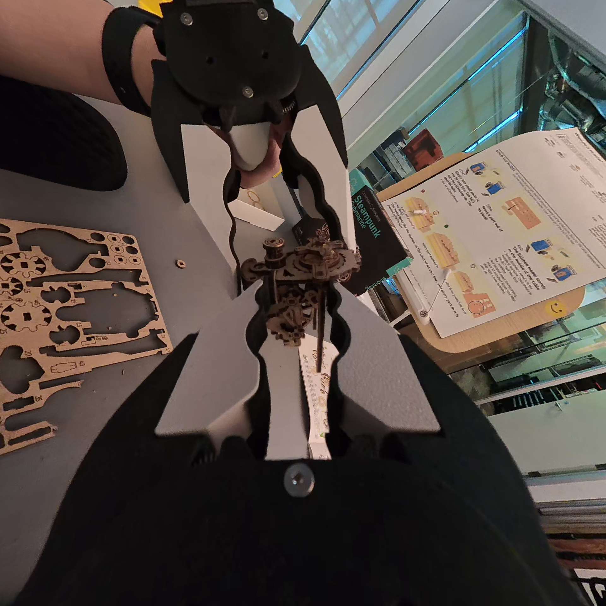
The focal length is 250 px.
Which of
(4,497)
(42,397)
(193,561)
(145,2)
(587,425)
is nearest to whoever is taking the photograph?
(193,561)

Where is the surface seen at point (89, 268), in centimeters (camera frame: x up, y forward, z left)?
(2.9, 21.6, 18.1)

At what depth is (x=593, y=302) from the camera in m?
4.10

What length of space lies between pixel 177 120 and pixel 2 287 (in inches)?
6.59

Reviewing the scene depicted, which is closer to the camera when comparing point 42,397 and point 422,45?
point 42,397

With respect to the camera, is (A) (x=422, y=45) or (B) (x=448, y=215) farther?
(A) (x=422, y=45)

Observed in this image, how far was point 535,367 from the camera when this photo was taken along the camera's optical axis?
14.765 feet

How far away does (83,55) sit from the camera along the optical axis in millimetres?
190

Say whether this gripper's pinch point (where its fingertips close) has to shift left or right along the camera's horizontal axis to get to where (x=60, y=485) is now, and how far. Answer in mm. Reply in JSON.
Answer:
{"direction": "left", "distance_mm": 142}

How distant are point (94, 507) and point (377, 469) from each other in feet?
0.18

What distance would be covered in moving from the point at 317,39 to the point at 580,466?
5.28 metres

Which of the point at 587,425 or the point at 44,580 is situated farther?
the point at 587,425

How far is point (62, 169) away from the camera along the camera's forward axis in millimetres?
234

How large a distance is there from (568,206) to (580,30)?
3.08 m

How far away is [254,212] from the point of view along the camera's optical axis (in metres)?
0.42

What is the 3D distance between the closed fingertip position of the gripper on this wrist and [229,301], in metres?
0.19

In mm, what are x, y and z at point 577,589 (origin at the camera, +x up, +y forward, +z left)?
(-2388, 2120, -2291)

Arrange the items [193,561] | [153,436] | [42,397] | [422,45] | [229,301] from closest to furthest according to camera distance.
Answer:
1. [193,561]
2. [153,436]
3. [42,397]
4. [229,301]
5. [422,45]

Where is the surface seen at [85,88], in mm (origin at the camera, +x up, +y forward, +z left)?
(178, 211, 180)

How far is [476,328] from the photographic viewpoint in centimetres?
41.0

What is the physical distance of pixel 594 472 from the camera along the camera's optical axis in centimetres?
270.1

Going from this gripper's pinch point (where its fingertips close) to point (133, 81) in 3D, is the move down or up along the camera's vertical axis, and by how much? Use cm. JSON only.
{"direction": "up", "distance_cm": 15.8}

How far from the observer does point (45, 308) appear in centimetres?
18.4

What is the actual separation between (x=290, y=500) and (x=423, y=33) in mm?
3999

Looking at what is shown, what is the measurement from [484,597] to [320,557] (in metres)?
0.02

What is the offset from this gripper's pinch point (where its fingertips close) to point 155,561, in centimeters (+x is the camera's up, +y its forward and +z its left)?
(-5.4, -11.3, 2.2)

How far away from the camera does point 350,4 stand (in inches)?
91.41
